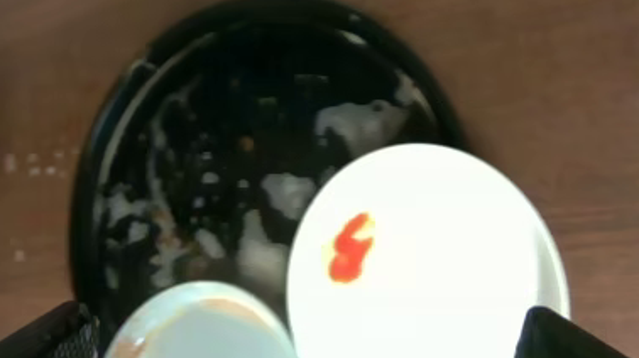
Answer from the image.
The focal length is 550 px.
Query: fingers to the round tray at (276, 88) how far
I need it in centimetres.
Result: 35.4 centimetres.
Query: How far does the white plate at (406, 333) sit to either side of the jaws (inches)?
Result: Right: 2.6 inches.
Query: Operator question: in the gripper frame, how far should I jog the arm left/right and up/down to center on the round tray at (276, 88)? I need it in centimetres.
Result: Left: 2.4 centimetres and down: 8.1 centimetres.
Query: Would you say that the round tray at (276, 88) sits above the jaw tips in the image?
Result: Yes.
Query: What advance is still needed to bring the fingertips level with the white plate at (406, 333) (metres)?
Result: 0.197 metres.
